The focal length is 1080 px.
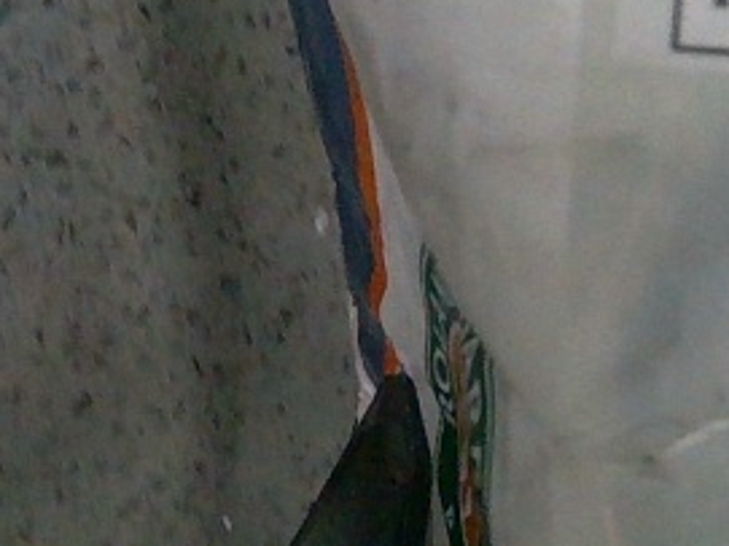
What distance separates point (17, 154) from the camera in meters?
0.115

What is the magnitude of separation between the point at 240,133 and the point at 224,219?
11 mm

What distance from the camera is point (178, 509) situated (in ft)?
0.456

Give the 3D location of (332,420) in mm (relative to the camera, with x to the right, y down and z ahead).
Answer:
(-5, 21, 159)

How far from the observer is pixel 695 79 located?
5.4cm

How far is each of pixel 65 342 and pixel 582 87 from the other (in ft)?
0.271

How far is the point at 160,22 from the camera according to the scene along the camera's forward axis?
0.415ft

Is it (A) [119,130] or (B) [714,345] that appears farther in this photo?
(A) [119,130]

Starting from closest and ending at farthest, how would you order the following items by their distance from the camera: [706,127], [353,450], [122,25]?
[706,127]
[353,450]
[122,25]

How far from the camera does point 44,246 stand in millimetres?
119

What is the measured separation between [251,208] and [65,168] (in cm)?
2.9

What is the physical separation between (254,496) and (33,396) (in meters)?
0.039

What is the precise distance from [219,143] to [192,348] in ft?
0.085

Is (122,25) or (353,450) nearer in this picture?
(353,450)

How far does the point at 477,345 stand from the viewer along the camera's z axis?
65 millimetres

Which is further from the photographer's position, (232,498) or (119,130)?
(232,498)

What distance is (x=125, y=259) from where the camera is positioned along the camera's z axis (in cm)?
12.8

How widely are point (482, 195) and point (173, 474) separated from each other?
88 mm

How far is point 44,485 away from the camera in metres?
0.123

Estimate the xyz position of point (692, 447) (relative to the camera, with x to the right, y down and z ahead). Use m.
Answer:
(0.017, 0.009, 0.057)

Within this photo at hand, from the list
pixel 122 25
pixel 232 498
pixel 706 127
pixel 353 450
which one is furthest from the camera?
pixel 232 498

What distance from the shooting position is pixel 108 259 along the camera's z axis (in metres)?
0.126

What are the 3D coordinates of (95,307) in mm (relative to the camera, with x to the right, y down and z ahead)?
(-31, 4, 125)
